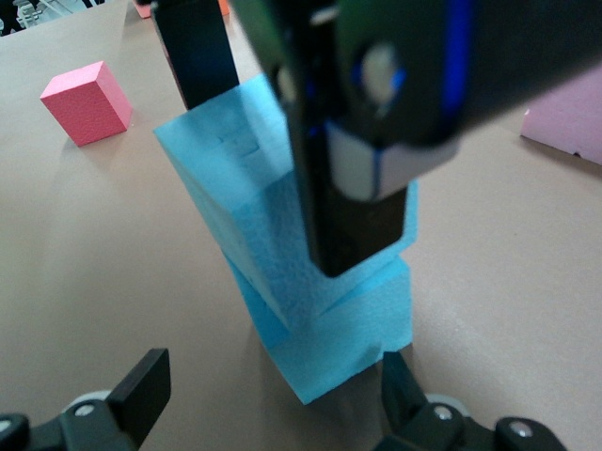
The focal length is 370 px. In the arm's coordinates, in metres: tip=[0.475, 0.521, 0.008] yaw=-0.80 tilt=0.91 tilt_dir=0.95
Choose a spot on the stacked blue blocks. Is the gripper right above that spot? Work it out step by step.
Stacked blue blocks: pixel (310, 283)
Going straight down, the gripper lands at: (279, 359)
Gap right in the image ≈ 0.028 m
Gap up in the image ≈ -0.007 m (measured parallel to the ground, though from here the point appears above the landing spot)
Image right, in the arm's axes = (cos(yaw), sin(yaw)) = (cos(-0.80), sin(-0.80)) = (0.697, -0.717)
Image up, in the arm's axes = (-sin(yaw), cos(yaw)) = (0.717, 0.697)
Move = gap right · image right + gap up · image up = 0.028 · (0.697, -0.717) + (-0.007) · (0.717, 0.697) = (0.014, -0.025) m
New position = tip + move = (0.475, 0.521) + (0.014, -0.025) = (0.489, 0.496) m
Length of the move = √(0.014² + (-0.025)²) = 0.029 m
Lined up (within 0.02 m)? 0.029 ≥ 0.02, so no
